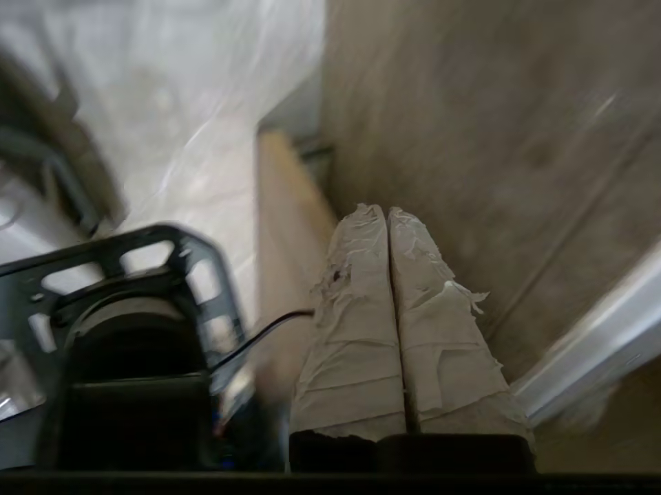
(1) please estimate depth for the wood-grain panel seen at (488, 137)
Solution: About 45.4 cm.
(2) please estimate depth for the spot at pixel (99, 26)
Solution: About 57.2 cm.
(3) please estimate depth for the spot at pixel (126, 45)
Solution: About 60.2 cm.
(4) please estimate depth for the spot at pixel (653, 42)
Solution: About 28.2 cm.
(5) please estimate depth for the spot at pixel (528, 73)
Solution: About 38.5 cm.
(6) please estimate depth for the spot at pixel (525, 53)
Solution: About 37.9 cm.
